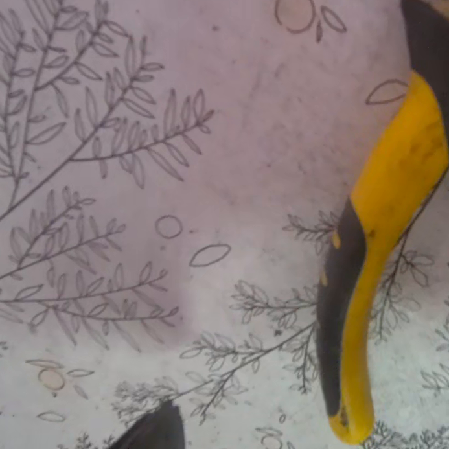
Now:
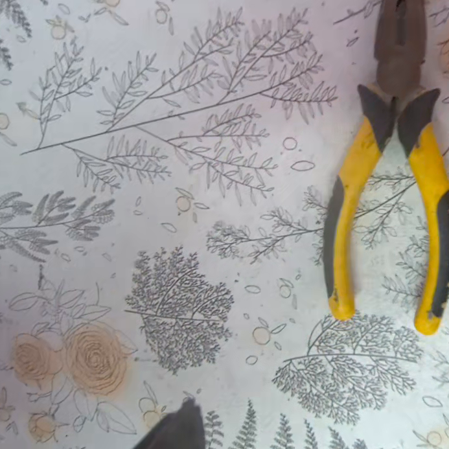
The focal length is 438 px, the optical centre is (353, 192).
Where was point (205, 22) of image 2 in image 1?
out of view
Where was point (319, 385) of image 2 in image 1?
out of view
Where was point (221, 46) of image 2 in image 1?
out of view
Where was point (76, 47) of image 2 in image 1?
out of view
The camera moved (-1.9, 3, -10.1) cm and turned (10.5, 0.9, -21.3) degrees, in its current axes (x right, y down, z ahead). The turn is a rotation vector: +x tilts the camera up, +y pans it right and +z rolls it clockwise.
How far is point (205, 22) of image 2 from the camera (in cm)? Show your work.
Same point in image 1: out of view, so can't triangulate
Depth ≈ 19.9 cm
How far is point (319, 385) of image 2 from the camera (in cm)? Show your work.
Same point in image 1: out of view, so can't triangulate
Depth ≈ 21.8 cm
